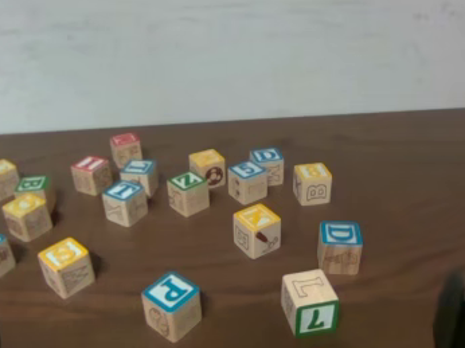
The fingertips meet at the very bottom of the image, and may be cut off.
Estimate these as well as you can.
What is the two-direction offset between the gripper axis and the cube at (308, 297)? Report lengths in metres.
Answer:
right: 0.06 meters / down: 0.12 meters
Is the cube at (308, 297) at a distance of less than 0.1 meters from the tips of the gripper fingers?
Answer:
no
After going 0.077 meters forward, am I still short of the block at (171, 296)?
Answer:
yes
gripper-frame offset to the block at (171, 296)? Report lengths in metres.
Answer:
left: 0.03 meters / down: 0.12 meters / forward: 0.16 meters
